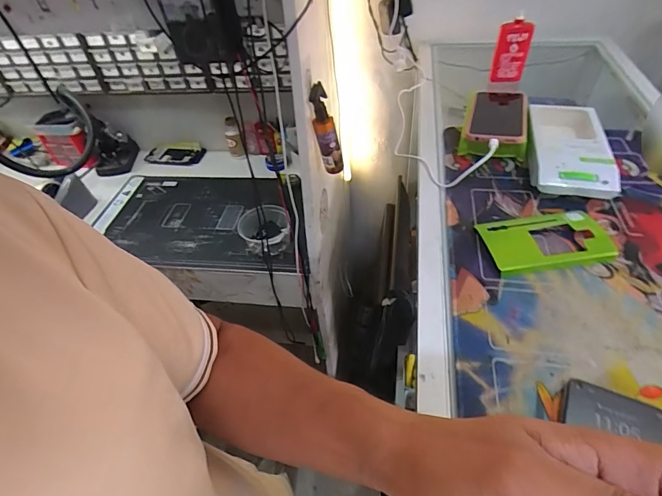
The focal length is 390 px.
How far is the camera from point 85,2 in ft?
1.982

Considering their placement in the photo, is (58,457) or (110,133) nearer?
(58,457)

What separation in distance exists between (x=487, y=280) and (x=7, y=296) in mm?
402

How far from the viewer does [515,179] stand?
53.6 cm

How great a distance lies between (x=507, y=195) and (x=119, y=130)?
3.161 ft

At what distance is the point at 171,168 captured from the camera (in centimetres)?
107.7

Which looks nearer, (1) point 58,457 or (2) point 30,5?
(1) point 58,457

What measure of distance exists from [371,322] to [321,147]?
558 mm

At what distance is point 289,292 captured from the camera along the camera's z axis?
84.7 cm

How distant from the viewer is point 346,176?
1.125 m

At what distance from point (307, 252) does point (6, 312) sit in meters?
0.615

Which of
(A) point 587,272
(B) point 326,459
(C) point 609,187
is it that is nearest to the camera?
(B) point 326,459

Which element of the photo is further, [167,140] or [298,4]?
[167,140]

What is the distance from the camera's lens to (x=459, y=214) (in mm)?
504

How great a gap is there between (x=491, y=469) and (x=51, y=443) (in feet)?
0.585

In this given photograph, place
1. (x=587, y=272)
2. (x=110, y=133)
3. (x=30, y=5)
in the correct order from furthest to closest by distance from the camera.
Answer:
(x=110, y=133)
(x=30, y=5)
(x=587, y=272)

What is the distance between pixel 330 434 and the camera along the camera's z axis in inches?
9.64

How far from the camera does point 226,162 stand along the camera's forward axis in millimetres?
1085

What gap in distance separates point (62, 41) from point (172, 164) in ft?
1.158

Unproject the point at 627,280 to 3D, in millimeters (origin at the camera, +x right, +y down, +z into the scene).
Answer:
(311, 34, 412)

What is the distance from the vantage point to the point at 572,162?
1.645ft

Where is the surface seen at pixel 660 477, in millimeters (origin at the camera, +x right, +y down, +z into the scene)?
(126, 88, 150)

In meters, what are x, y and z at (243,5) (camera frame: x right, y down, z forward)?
(-0.123, -0.339, 0.549)
